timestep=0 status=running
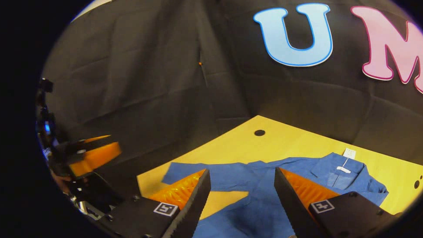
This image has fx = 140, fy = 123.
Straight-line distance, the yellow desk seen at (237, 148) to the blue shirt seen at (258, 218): 14 inches.
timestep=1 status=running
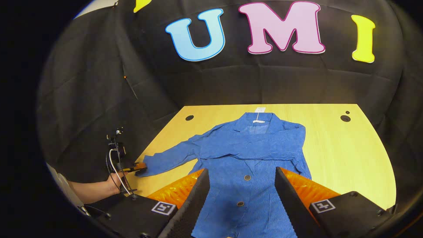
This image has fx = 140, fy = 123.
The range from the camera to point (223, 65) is 26 inches.
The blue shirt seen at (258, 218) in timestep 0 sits 10 inches from the camera.
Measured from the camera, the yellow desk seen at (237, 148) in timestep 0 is 22 inches away.
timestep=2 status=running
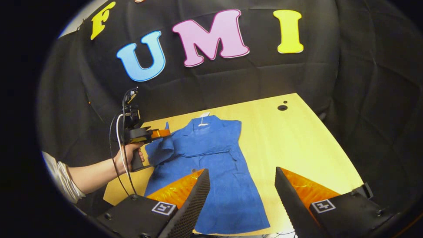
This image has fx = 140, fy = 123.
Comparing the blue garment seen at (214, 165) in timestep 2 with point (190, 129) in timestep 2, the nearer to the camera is the blue garment seen at (214, 165) in timestep 2.
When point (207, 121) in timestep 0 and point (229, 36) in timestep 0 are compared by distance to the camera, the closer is point (229, 36) in timestep 0.
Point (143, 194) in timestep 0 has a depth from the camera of 16 inches.
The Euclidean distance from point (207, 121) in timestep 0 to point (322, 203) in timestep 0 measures 32 inches.
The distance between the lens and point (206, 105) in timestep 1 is 36 inches.
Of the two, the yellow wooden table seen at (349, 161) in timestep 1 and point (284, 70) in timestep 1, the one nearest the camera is the yellow wooden table seen at (349, 161) in timestep 1.
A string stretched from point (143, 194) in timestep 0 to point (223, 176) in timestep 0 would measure 13 inches.
